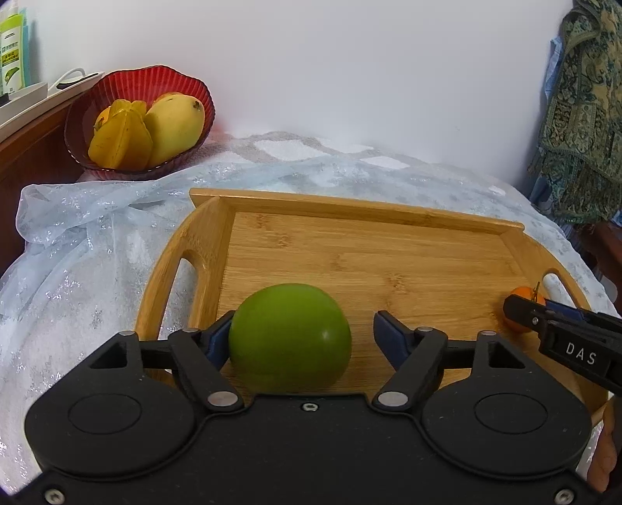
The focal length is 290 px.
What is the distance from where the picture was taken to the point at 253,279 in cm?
20.1

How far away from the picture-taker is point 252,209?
25.5cm

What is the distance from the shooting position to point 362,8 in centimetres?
35.8

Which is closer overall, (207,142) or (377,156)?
(207,142)

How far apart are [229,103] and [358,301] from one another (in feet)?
1.403

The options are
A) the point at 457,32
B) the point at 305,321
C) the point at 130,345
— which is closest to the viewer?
the point at 130,345

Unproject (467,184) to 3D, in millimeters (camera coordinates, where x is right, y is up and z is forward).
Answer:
(270, 103, 436)

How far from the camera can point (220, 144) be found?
411 mm

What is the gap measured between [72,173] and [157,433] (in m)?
0.388

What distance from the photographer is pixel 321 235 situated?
0.811 feet

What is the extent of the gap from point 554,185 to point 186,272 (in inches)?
25.93

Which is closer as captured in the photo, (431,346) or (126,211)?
(431,346)

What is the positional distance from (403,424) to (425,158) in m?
0.599

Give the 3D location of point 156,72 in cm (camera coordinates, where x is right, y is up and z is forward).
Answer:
(-24.0, 27.0, 35.0)

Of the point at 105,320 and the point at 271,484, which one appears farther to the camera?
the point at 105,320

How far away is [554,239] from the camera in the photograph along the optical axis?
1.182ft

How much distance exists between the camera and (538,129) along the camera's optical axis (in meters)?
0.507

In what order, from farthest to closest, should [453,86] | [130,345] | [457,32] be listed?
1. [453,86]
2. [457,32]
3. [130,345]

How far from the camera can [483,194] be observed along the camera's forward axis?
41.6 centimetres

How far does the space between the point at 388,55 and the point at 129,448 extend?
0.561 metres

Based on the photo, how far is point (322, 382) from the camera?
0.117 metres

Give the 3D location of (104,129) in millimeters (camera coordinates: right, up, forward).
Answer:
(-220, 124, 236)

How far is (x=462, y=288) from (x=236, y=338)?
19.4 cm
